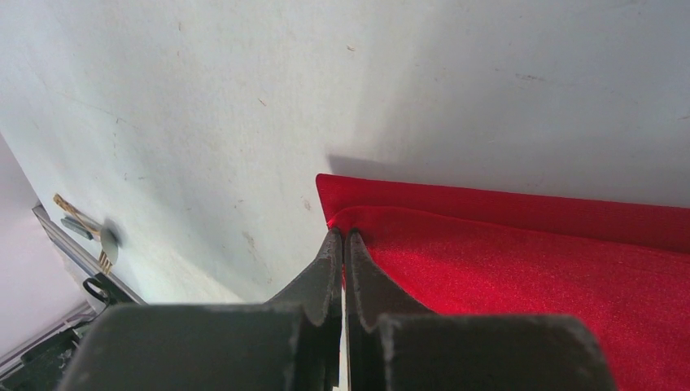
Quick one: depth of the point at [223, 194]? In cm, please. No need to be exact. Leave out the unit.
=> 22
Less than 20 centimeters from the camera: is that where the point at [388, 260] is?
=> Yes.
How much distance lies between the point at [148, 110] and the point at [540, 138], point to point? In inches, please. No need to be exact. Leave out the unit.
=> 9
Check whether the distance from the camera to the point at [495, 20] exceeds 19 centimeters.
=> No.
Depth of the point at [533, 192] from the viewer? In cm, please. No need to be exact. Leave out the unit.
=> 11
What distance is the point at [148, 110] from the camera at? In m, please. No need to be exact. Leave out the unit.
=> 0.22
